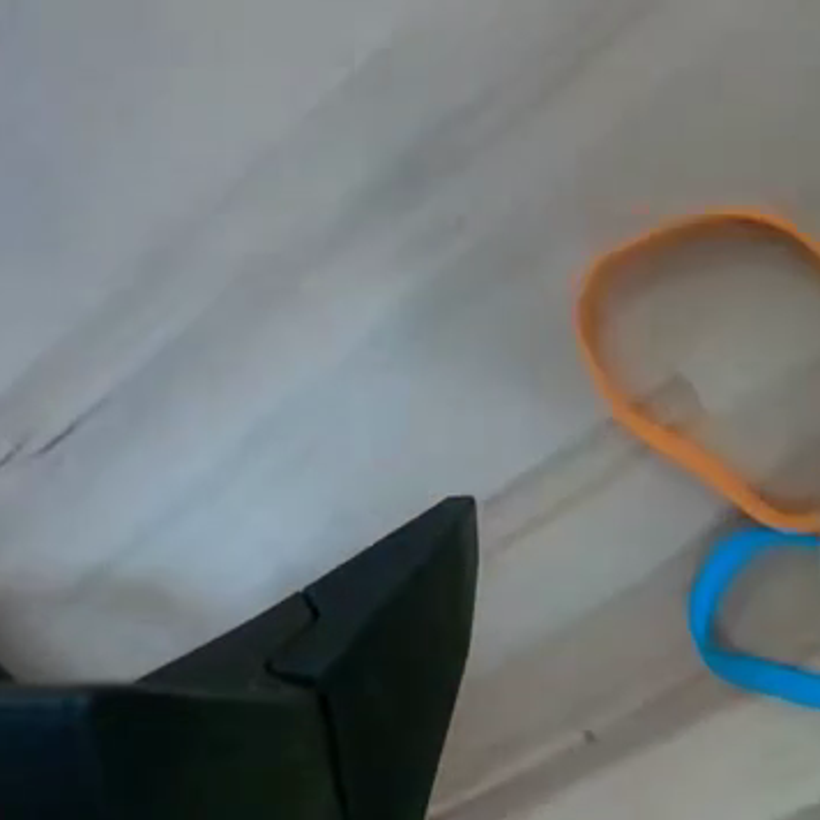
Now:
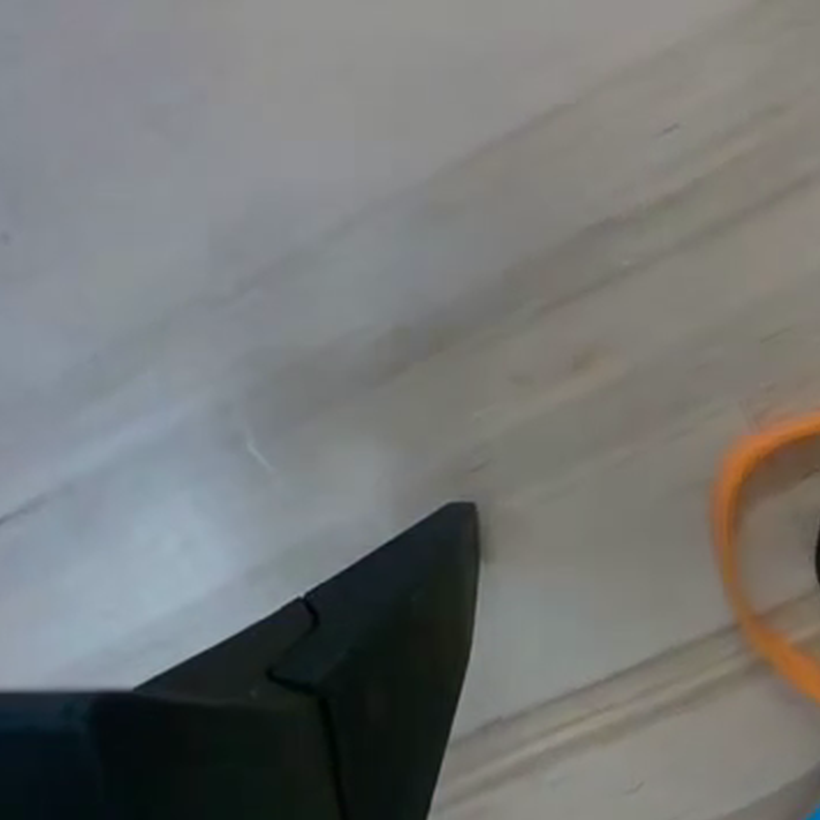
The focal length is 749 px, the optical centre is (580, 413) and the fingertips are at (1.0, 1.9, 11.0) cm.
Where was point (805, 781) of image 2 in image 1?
[696, 539]
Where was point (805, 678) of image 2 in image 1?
[684, 456]
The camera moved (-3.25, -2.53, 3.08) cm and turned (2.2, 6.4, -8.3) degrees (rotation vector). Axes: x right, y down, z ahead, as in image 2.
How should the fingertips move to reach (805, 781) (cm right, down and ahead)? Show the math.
Match in image 1: (696, 539)
Lens distortion: small
With the camera's turn undone = (696, 539) rotated by (-2.2, -6.4, 8.3) degrees = (591, 577)
Parallax in x = 591 - 805 = -214 px
Pixels from centre = 591 - 580 = 11 px
Depth = (focal length * move right - pixels from centre * move ahead) / parallax = (749 * (-3.25) - 11 * 3.08) / (-214) = (-2434.25 - 33.88) / (-214) = -2468.13 / (-214) = 11.5 cm
Right of the camera = (x - centre x) * depth / focal length = (805 - 580) * 11.5 / 749 = 3.5 cm
Down from the camera = (y - centre y) * depth / focal length = (781 - 413) * 11.5 / 749 = 5.7 cm
From the fingertips = (right, down, depth) - fingertips = (3.5, 5.7, 11.5) - (1.0, 1.9, 11.0) = (2.5, 3.8, 0.5) cm
If I closed now, would that point be between the fingertips? no
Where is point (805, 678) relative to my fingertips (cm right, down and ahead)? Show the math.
Match in image 1: (684, 456)
Lens distortion: small
With the camera's turn undone = (684, 456) rotated by (-2.2, -6.4, 8.3) degrees = (591, 493)
Parallax in x = 591 - 805 = -214 px
Pixels from centre = 591 - 580 = 11 px
Depth = (focal length * move right - pixels from centre * move ahead) / parallax = (749 * (-3.25) - 11 * 3.08) / (-214) = (-2434.25 - 33.88) / (-214) = -2468.13 / (-214) = 11.5 cm
Right of the camera = (x - centre x) * depth / focal length = (805 - 580) * 11.5 / 749 = 3.5 cm
Down from the camera = (y - centre y) * depth / focal length = (678 - 413) * 11.5 / 749 = 4.1 cm
From the fingertips = (right, down, depth) - fingertips = (3.5, 4.1, 11.5) - (1.0, 1.9, 11.0) = (2.5, 2.2, 0.5) cm
If I closed now, would that point be between the fingertips? no
